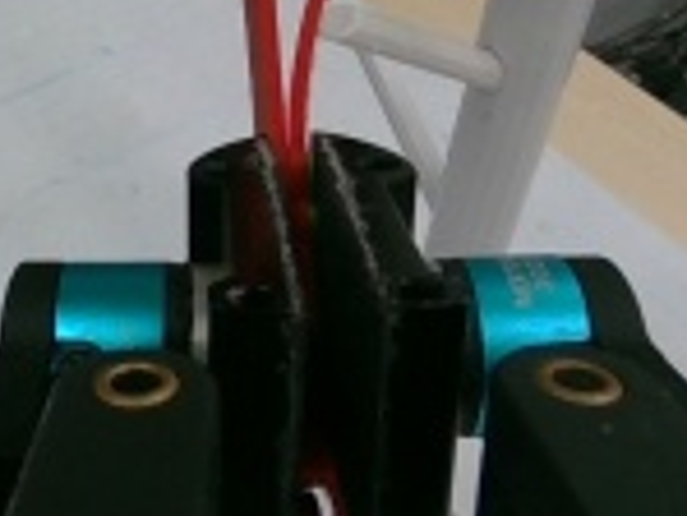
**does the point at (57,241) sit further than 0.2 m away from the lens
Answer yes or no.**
yes

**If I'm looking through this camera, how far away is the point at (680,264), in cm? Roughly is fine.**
That's 36 cm.

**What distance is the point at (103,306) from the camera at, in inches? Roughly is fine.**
It's 3 in away.

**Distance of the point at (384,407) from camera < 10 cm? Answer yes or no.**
yes

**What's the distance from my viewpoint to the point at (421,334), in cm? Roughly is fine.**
8 cm.

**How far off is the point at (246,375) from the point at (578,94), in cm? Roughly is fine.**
Looks like 38 cm.

